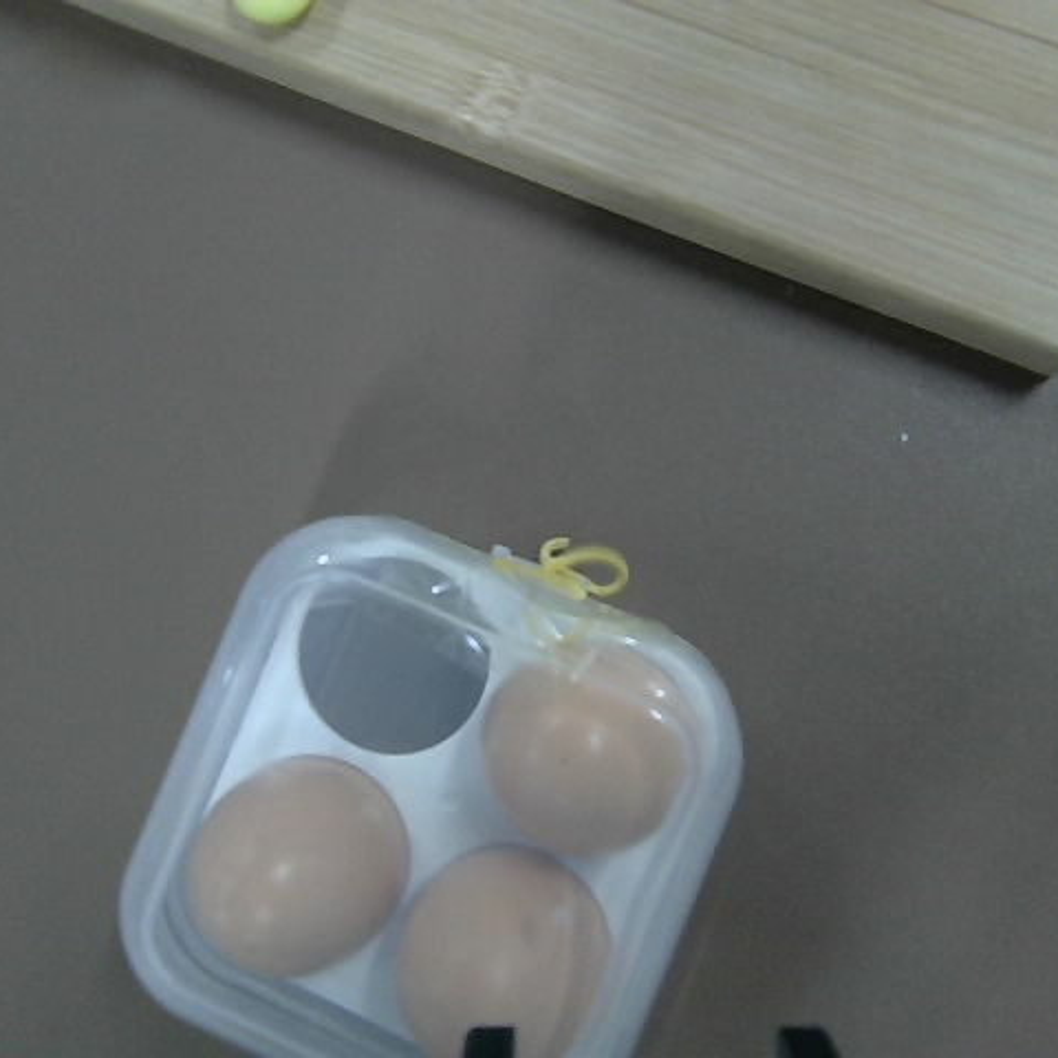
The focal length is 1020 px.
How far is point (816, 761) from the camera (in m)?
0.236
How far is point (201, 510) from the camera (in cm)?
26.1
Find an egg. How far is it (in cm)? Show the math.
Position in the image: (298, 860)
Edge pixels: (241, 785), (351, 950)
Size in pixels = sqrt((351 - 241)**2 + (950 - 785)**2) = 198 px
Actual size ~ 3.9 cm
Distance = focal length * actual size / size in pixels = 1020 * 3.9 / 198 = 20.1 cm
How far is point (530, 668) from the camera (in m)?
0.200
